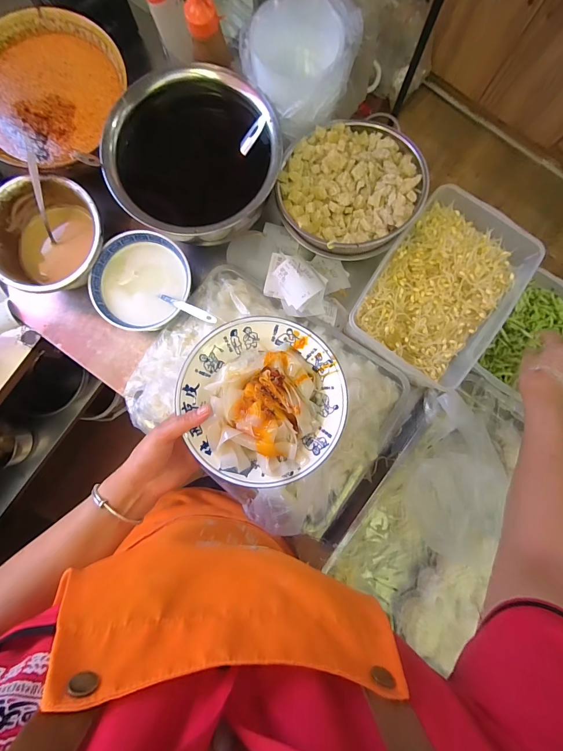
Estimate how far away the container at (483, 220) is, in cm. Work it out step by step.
Endpoints: (496, 209), (392, 364)
Real span ≈ 33.8 cm
Span in the image = √((496 - 392)² + (364 - 209)²) = 187 px
Focal length ≈ 330 px
Distance = focal length · real span / span in the image = 330 · 33.8 / 187 = 59.6 cm
